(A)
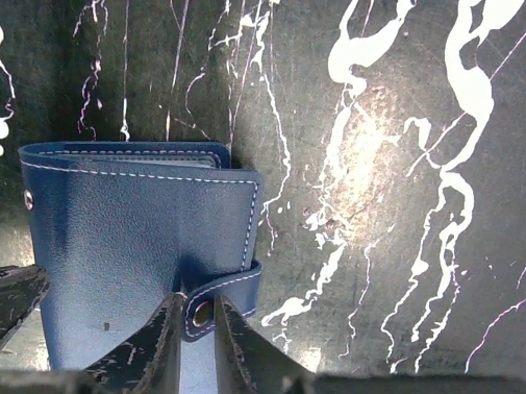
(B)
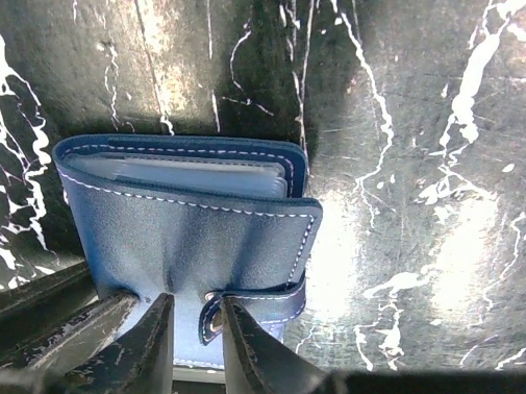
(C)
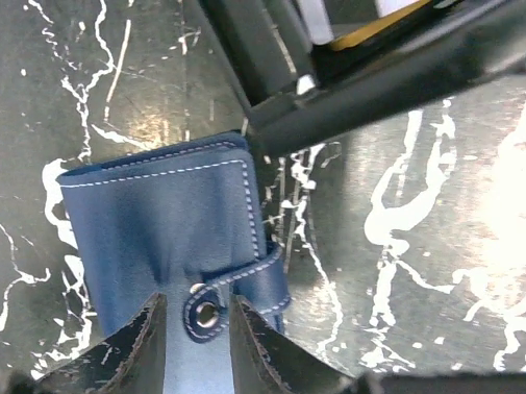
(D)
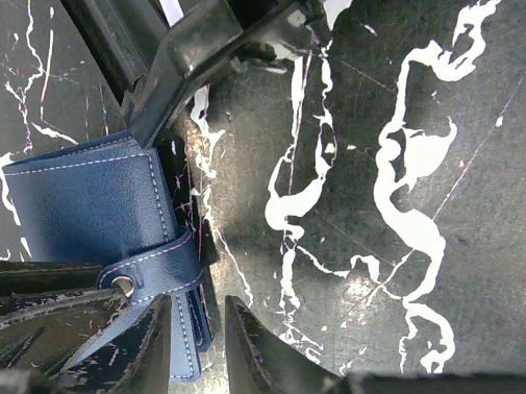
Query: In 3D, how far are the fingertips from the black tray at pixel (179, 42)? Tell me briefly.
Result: It measures 0.096 metres.
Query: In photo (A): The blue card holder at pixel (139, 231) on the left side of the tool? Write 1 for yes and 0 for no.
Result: 1
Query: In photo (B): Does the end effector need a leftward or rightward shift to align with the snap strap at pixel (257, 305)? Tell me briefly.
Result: Right!
